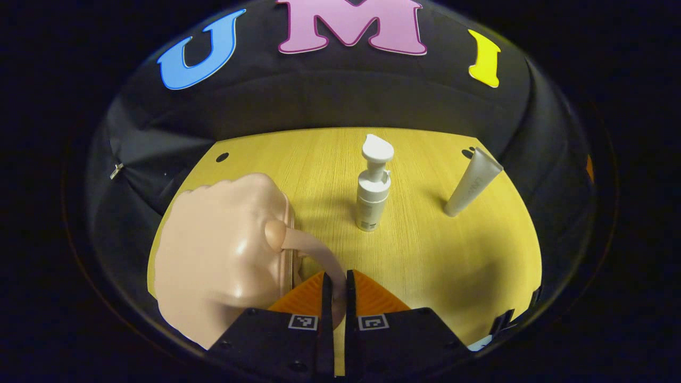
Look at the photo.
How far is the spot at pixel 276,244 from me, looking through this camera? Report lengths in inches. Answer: ~5.6 inches.
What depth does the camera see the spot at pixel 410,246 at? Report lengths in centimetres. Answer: ~28.6 centimetres.
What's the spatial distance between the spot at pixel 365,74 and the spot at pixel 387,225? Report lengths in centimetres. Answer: ~42.3 centimetres.
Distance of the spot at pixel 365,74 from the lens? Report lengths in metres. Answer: ~0.336 metres.
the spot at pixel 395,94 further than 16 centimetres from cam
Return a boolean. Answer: True
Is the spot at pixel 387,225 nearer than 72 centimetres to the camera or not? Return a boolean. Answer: True
